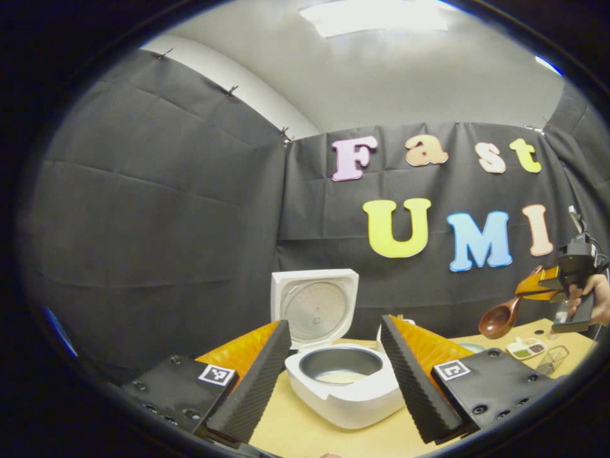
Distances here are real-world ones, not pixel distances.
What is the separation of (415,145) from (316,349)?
1285 mm

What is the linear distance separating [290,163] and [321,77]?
1.80m

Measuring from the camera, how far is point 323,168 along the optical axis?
1.30 m

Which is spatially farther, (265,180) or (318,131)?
(318,131)

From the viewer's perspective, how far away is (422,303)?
80.1 centimetres

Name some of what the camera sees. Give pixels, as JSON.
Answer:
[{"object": "brown wooden spoon", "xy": [499, 319]}, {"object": "white rice cooker", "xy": [344, 394]}]

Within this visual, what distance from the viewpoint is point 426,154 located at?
3.143ft

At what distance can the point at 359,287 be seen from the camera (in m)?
0.97

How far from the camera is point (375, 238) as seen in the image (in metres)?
0.99

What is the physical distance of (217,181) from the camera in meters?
0.93

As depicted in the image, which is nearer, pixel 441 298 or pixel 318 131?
pixel 441 298

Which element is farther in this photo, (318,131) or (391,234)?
(318,131)

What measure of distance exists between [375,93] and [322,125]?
48.79 inches

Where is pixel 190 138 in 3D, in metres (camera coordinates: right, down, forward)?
(-0.548, -0.471, 0.748)

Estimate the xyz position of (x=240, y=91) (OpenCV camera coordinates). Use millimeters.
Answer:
(-803, -1763, 1738)

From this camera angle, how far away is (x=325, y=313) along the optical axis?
55.6 cm

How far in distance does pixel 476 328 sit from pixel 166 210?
152.5 cm

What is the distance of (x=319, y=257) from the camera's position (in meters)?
1.13
